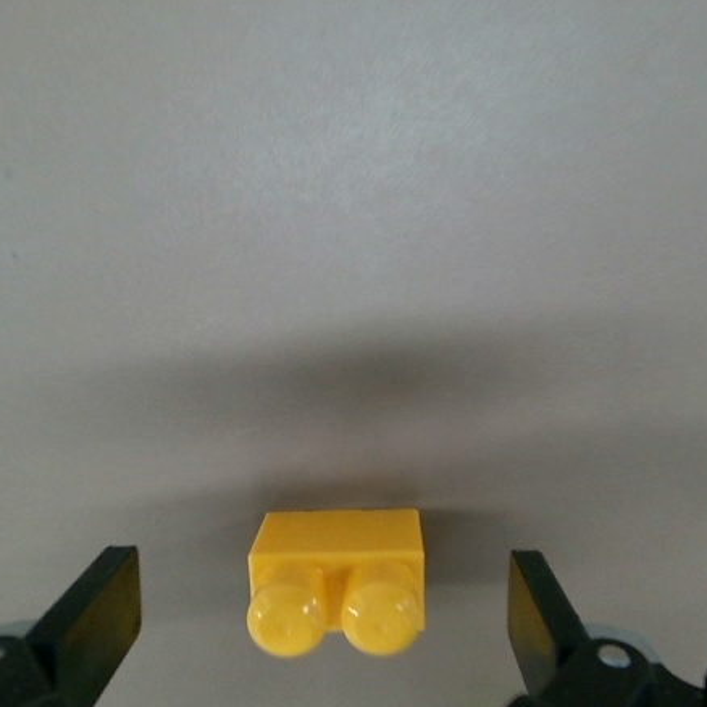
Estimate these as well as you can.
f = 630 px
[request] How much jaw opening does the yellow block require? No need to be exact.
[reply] 0.06 m
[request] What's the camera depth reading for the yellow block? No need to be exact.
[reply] 0.22 m
